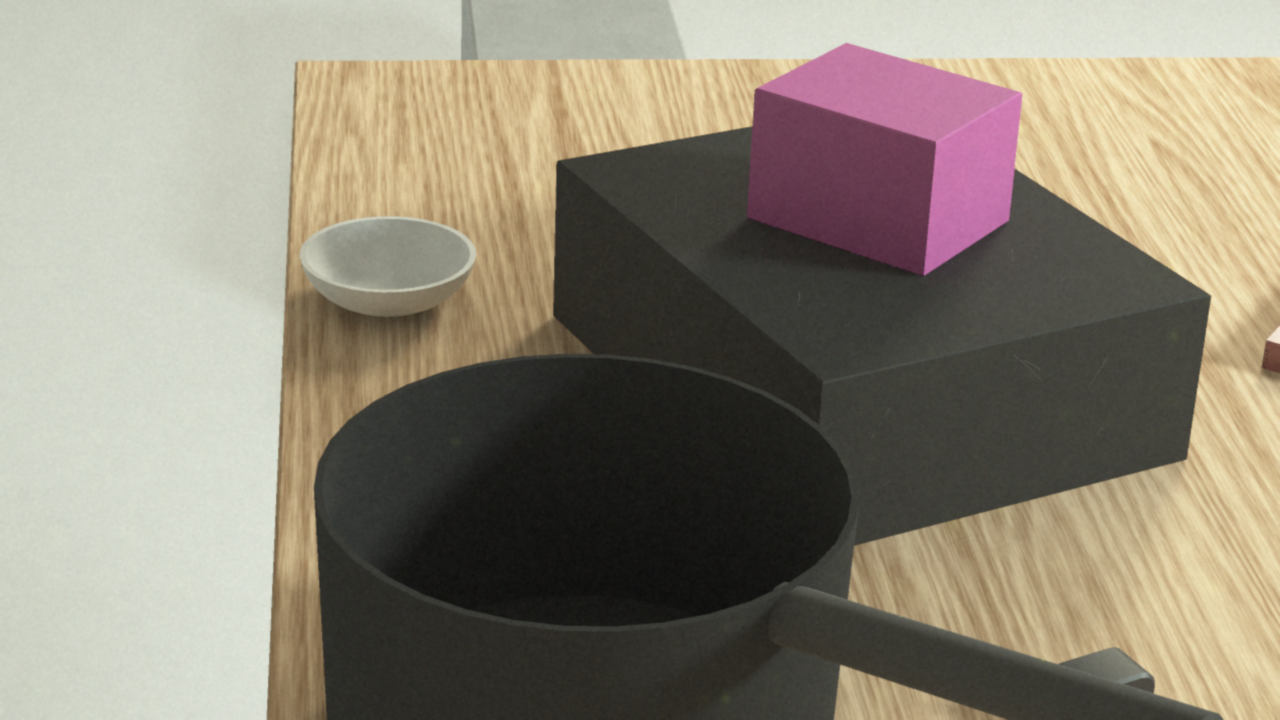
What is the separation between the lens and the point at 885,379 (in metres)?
1.128

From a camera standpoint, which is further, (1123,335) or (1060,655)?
(1123,335)

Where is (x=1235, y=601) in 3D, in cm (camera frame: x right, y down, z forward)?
(25.4, 10.3, 113.4)

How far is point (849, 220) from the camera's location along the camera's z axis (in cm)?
121.8

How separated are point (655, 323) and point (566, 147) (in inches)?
12.56

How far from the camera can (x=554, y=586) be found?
111.0 centimetres

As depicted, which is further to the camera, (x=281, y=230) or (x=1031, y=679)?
(x=281, y=230)

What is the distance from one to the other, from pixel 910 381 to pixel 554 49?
6.872ft

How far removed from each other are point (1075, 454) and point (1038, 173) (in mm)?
362

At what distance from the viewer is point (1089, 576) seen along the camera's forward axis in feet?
3.764

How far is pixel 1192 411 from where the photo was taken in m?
1.227

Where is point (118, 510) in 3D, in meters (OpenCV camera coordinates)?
(-0.542, 0.156, 2.765)

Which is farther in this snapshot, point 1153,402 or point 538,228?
point 538,228

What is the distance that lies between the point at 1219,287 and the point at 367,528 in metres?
0.562

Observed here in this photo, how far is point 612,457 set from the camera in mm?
1083

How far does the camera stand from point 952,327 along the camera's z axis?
116.1 cm

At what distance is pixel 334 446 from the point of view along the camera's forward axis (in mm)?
993
